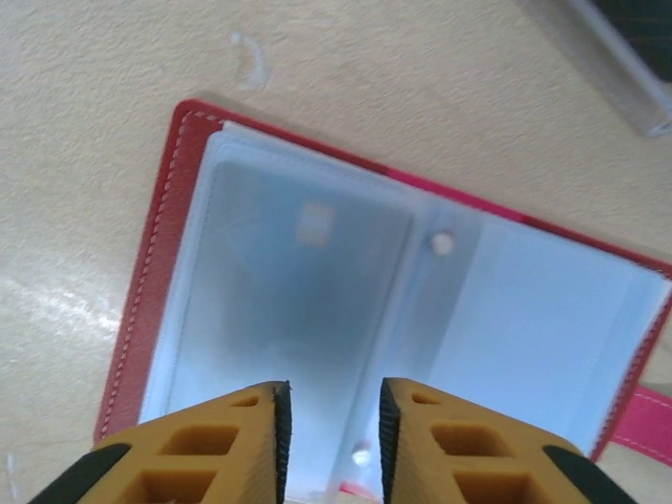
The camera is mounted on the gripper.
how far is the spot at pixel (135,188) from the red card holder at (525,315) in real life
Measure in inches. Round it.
5
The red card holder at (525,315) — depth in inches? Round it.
5
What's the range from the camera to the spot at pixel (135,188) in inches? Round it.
4
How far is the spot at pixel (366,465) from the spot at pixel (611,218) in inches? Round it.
4
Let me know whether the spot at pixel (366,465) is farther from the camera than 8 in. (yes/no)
no
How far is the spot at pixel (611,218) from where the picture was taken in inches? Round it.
5
